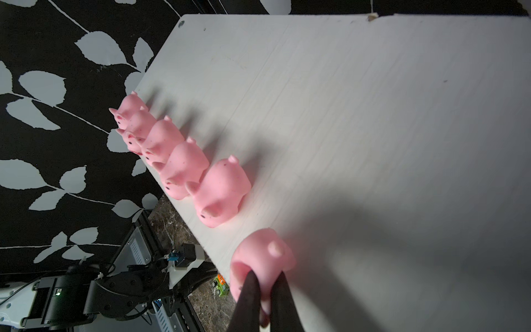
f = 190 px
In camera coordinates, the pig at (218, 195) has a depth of 119 millimetres.
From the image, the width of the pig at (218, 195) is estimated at 39 millimetres.
